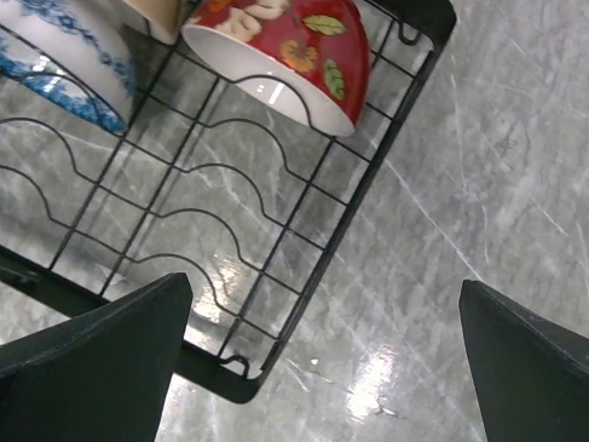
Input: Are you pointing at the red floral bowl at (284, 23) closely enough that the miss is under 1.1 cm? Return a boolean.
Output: False
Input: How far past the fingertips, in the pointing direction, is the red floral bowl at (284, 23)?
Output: Approximately 14.9 cm.
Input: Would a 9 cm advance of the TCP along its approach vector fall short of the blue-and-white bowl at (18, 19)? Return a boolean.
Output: True
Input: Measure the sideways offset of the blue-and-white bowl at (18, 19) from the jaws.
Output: Left by 15.0 cm.
